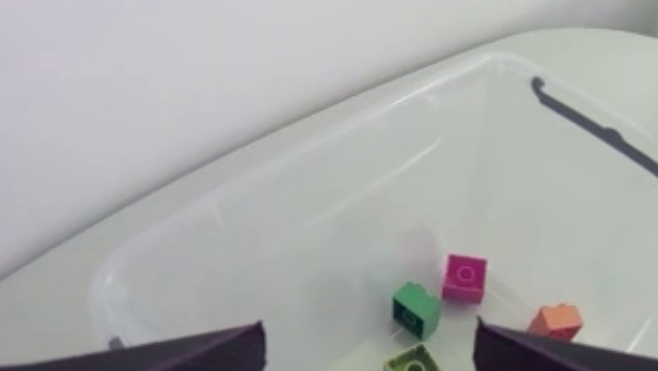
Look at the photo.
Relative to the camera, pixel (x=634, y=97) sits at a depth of 55.4 centimetres.
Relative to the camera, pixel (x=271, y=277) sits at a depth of 24.2 centimetres.
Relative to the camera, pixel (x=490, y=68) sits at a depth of 27.7 centimetres.
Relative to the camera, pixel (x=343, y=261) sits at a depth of 27.5 centimetres.
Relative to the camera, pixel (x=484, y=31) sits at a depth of 65.5 centimetres.
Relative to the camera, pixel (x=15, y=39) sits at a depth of 30.6 centimetres.
